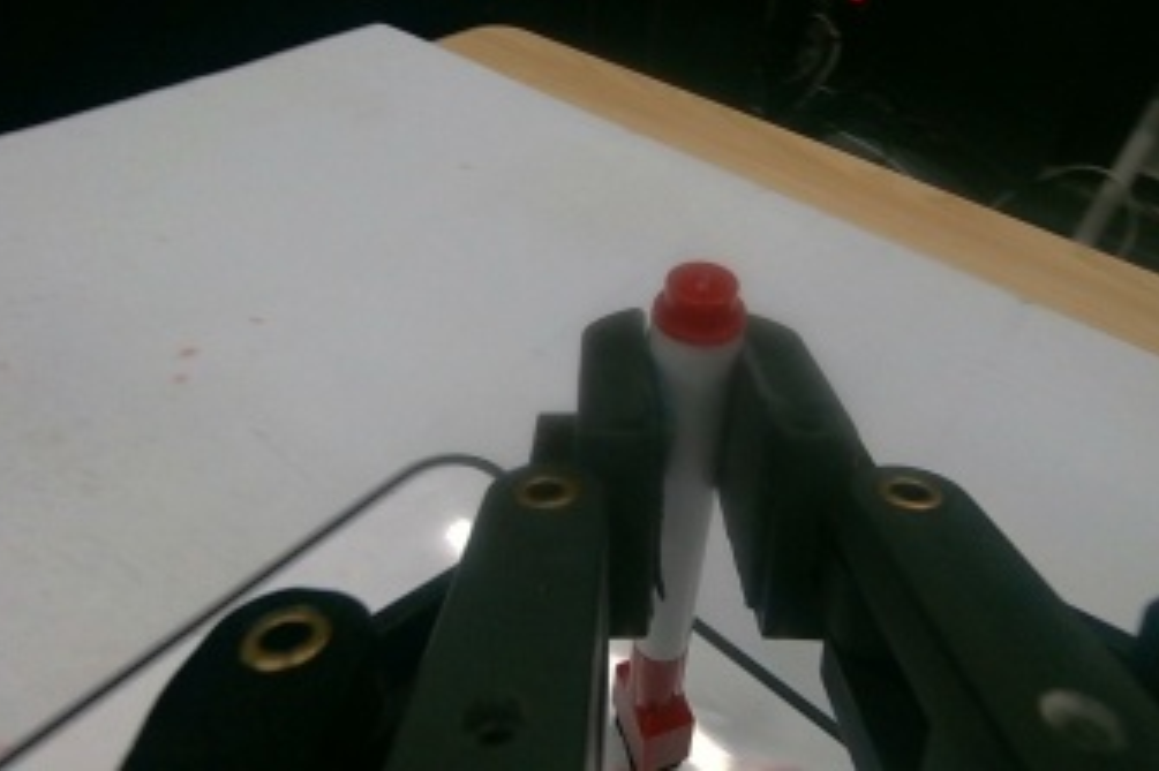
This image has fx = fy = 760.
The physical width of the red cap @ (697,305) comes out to 10 mm.
